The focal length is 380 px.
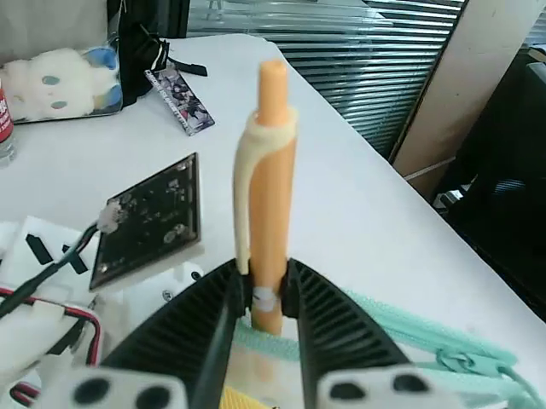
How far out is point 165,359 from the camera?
0.085 metres

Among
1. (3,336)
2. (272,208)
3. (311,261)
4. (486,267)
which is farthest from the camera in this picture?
(486,267)

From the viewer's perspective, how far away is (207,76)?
61.7 centimetres

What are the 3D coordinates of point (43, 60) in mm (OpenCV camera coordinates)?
(-245, -150, 398)

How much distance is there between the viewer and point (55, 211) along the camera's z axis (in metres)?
0.376

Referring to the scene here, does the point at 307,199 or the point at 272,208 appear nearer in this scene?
the point at 272,208

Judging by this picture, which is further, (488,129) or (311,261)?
(488,129)

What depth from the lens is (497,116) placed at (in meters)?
1.383

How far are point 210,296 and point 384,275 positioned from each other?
36.3 cm

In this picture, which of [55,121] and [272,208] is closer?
[272,208]

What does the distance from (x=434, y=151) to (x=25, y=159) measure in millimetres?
1235

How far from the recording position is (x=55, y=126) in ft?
1.478

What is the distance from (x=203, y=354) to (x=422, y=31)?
3.768ft

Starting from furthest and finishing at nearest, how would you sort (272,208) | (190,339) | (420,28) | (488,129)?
(488,129), (420,28), (272,208), (190,339)

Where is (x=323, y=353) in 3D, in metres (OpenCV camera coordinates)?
(0.010, 0.034, 0.089)

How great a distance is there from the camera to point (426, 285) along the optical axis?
1.477ft

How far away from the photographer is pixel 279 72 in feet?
0.317

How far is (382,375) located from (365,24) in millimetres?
994

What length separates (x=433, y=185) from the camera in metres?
1.556

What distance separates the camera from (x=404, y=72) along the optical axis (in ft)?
3.691

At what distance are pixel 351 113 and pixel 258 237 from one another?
107.9cm

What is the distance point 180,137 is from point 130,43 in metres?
0.121

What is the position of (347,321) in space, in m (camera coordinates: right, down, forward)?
(0.017, 0.030, 0.100)
